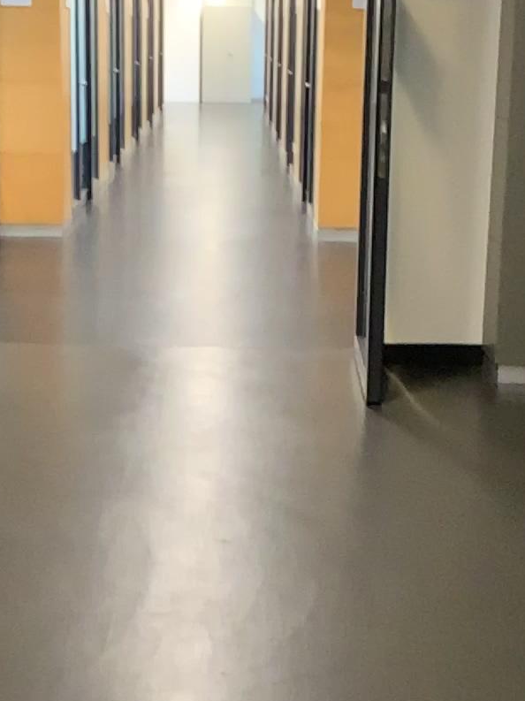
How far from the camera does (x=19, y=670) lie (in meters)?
3.20

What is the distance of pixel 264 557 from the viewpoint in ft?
12.9

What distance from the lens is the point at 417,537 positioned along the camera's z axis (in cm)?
410

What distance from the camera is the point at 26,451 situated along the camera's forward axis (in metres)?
4.77

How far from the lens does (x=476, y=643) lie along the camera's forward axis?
11.2 feet

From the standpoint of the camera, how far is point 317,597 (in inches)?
144
